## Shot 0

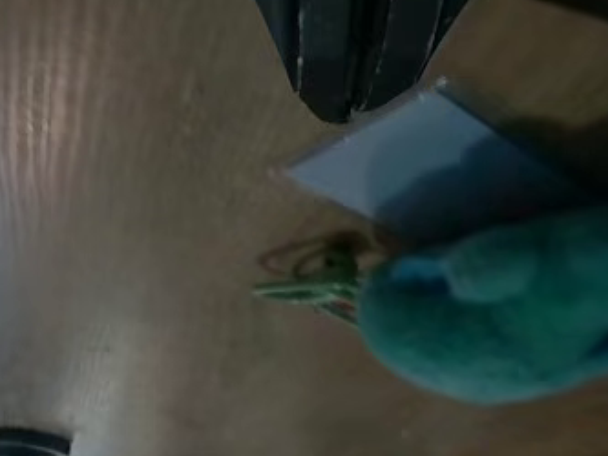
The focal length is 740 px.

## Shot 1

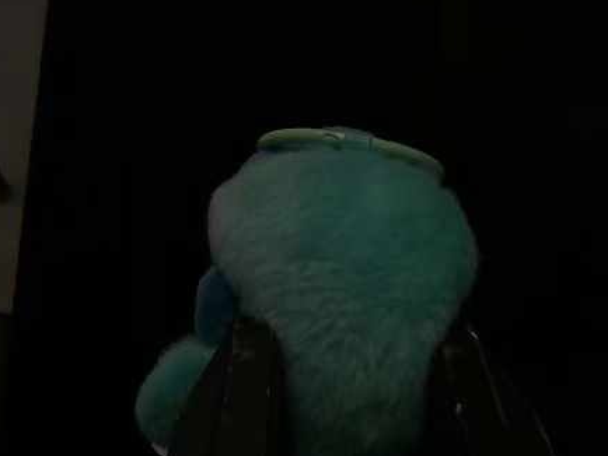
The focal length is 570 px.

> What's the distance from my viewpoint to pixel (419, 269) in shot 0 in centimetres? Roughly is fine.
roughly 25cm
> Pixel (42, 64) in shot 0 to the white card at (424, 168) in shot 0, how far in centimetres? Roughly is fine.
roughly 12cm
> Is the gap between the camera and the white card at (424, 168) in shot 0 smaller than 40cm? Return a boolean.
true
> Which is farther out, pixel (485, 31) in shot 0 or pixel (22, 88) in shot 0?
pixel (22, 88) in shot 0
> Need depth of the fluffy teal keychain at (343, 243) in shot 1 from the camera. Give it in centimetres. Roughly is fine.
roughly 9cm
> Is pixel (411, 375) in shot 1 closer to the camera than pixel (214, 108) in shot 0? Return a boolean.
true
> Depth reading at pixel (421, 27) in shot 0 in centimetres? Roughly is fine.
roughly 8cm
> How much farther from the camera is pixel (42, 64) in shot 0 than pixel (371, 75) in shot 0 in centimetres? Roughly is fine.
roughly 11cm
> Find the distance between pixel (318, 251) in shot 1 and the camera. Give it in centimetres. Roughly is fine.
roughly 9cm
